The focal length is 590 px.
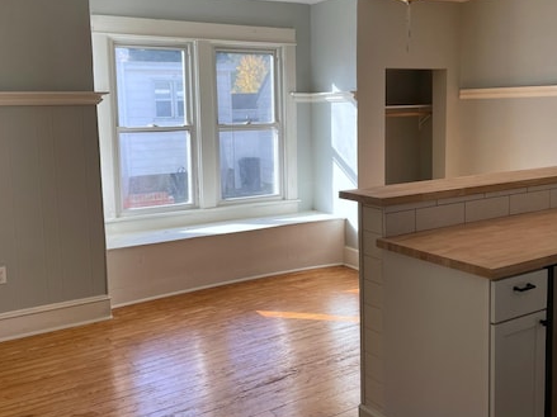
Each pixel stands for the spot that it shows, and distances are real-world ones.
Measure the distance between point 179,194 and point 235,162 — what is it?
605 mm

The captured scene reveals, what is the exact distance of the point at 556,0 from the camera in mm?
4667

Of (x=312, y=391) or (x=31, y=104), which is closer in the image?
(x=312, y=391)

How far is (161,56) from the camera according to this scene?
4936 millimetres

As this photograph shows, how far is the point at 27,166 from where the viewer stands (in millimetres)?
3811

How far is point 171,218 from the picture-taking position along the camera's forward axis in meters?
5.13

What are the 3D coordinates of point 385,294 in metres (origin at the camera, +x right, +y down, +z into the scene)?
(0.45, 0.37, 2.51)

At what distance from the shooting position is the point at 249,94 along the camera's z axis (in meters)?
5.42

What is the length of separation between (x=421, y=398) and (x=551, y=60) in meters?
3.56

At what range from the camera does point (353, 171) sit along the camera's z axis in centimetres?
521

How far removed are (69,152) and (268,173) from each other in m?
2.13

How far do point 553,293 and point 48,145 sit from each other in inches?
123

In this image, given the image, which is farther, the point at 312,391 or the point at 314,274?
the point at 314,274

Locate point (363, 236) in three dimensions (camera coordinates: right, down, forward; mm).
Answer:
(374, 122, 2580)

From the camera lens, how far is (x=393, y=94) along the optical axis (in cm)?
611

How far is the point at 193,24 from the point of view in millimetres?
4922

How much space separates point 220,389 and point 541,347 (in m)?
1.66

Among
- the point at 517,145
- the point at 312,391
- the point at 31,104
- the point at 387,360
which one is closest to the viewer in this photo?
the point at 387,360

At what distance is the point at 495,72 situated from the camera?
529 cm

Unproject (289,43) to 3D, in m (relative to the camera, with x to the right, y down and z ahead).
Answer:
(0.11, -1.54, 5.43)

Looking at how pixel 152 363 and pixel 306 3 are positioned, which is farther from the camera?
pixel 306 3

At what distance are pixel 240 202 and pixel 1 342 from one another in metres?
2.34

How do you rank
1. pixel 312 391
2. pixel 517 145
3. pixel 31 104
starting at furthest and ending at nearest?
pixel 517 145 > pixel 31 104 > pixel 312 391
